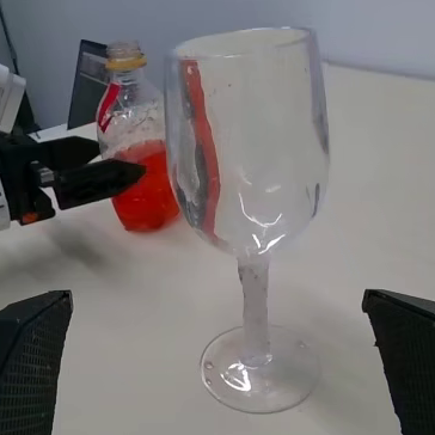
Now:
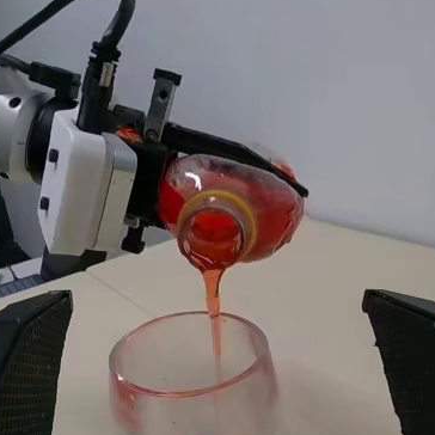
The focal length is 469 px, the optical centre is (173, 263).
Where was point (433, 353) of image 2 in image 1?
on the gripper
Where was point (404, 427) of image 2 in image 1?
on the gripper
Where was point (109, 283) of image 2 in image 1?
hidden
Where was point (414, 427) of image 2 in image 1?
on the gripper
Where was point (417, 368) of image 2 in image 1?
on the gripper
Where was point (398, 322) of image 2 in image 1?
on the gripper
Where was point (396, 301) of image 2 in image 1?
on the gripper
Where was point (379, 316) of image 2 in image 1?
on the gripper
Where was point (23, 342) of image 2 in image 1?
on the gripper
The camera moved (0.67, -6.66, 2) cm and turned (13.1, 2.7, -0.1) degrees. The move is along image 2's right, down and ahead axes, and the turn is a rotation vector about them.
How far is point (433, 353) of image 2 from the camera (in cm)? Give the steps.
Match in image 1: it moves with the camera, so can't triangulate
Estimated depth ≈ 7.6 cm
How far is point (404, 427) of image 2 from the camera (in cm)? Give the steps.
Match in image 1: it moves with the camera, so can't triangulate
Estimated depth ≈ 8.7 cm
